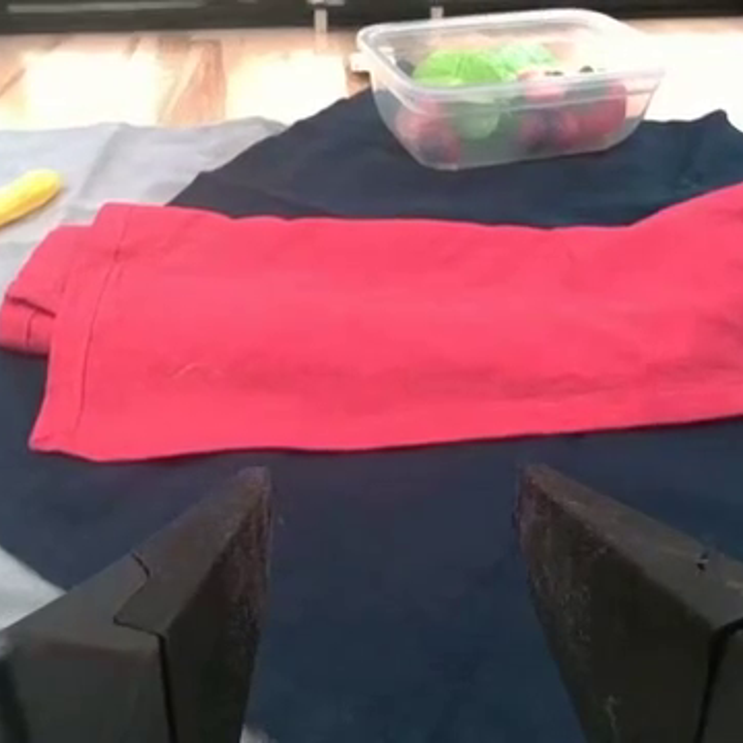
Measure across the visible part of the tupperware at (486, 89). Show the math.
True size ≈ 16.0 cm
Edge pixels: (375, 100), (661, 74)
Apparent size = √((661 - 375)² + (100 - 74)²) = 287 px
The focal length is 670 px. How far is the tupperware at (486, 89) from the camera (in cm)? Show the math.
Depth = focal length · true size / apparent size = 670 · 16.0 / 287 = 37.4 cm
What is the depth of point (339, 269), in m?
0.302
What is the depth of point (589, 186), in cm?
37.0
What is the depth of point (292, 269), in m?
0.302
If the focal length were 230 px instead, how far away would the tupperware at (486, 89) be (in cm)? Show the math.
Depth = focal length · true size / apparent size = 230 · 16.0 / 287 = 12.8 cm
